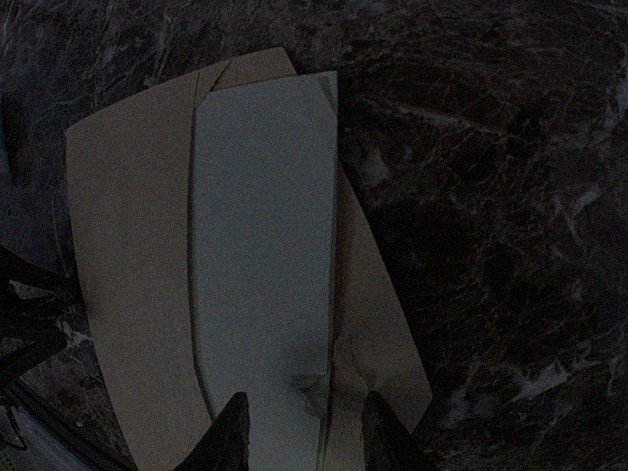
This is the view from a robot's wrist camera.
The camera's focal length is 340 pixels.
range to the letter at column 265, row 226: 4.0 inches.
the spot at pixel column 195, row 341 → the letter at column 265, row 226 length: 2.2 inches.
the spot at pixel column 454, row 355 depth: 3.5 inches.
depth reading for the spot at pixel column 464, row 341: 3.4 inches.
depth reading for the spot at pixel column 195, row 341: 4.8 inches.
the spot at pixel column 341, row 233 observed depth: 3.7 inches.
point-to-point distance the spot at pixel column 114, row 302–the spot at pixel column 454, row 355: 5.8 inches.
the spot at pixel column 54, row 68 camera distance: 5.8 inches.
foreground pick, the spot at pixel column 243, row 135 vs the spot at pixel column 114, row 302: The spot at pixel column 243, row 135.
